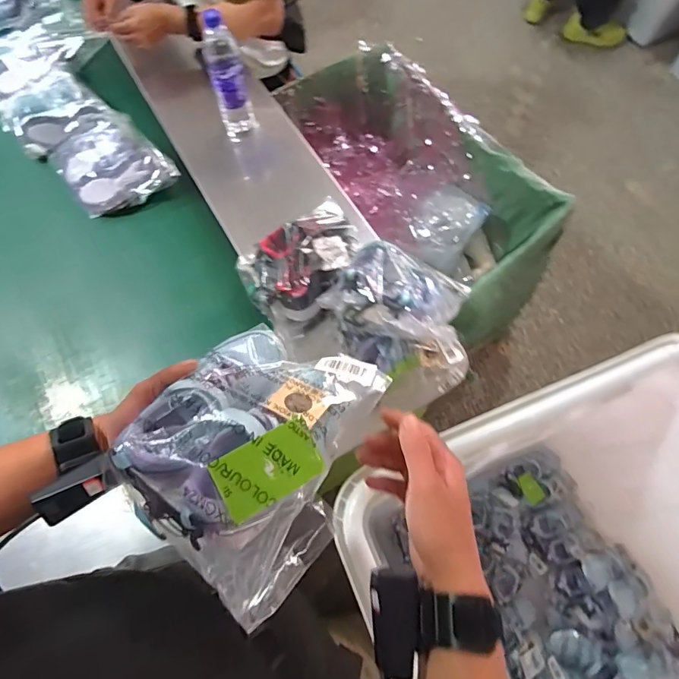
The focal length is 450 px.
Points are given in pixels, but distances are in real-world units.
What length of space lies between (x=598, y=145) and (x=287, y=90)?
153.2 cm

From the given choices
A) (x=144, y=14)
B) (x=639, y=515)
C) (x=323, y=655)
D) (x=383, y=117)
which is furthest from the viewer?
(x=383, y=117)

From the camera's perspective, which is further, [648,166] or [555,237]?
[648,166]

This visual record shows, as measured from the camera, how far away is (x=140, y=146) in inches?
35.47

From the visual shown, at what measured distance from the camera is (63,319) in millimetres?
1060

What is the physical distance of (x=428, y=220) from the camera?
1.199 meters

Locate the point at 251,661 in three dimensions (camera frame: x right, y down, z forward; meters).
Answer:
(-0.066, 0.239, 0.332)

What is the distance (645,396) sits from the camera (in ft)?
3.217

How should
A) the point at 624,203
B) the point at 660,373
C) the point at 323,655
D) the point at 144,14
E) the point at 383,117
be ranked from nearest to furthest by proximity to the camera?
the point at 323,655
the point at 660,373
the point at 144,14
the point at 383,117
the point at 624,203

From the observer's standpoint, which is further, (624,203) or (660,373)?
(624,203)

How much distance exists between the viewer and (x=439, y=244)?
1.170 meters

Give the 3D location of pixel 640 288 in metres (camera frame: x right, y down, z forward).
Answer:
(1.069, -0.179, 1.589)

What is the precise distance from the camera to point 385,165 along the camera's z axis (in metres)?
1.367

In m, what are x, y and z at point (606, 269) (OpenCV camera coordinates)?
(0.977, -0.257, 1.639)

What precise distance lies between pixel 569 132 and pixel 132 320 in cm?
201.2

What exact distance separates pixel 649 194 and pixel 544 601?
5.229 ft

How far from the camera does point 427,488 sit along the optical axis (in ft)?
1.180

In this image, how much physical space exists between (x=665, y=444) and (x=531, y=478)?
0.404m

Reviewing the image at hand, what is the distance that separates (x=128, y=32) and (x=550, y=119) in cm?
180.7

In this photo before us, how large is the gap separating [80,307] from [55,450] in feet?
2.508

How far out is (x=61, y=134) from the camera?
3.190 ft

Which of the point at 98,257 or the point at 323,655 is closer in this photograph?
the point at 323,655

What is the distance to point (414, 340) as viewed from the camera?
0.687 m
